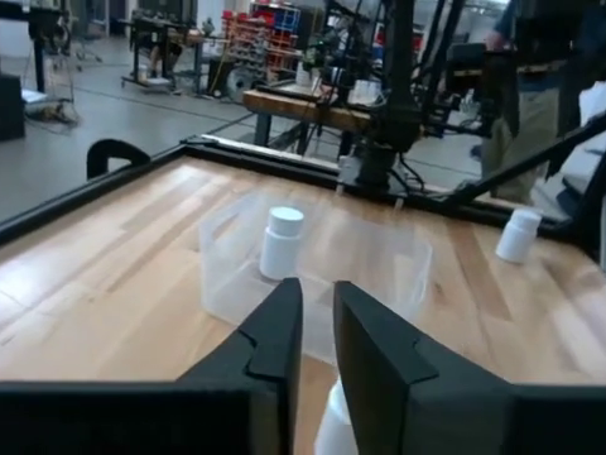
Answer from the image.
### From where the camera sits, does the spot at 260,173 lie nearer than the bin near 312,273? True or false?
False

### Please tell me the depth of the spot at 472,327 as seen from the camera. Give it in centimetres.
44.0 cm

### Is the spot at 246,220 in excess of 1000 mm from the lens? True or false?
False

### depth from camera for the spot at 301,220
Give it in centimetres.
43.0 cm

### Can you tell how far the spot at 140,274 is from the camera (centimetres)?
41.8 cm

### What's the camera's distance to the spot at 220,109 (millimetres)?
4684 mm

